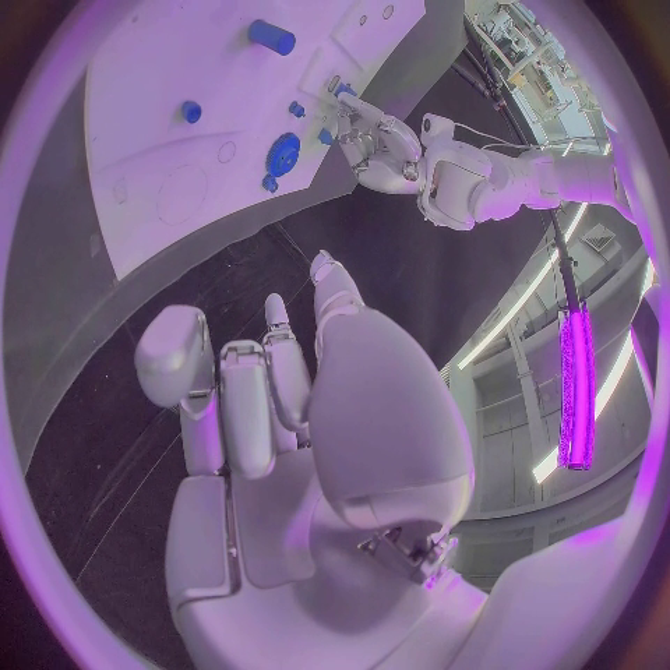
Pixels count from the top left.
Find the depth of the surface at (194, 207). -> 17.4 centimeters
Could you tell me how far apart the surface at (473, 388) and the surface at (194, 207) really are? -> 322.8 centimeters
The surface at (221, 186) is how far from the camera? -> 18.9 centimeters
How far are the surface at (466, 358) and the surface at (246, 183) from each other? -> 252.7 centimeters
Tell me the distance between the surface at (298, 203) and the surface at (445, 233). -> 84.5 centimeters
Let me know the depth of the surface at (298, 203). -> 42.1 centimeters
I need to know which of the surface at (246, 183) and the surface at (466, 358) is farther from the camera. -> the surface at (466, 358)
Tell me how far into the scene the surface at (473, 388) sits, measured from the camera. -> 226.9 centimeters
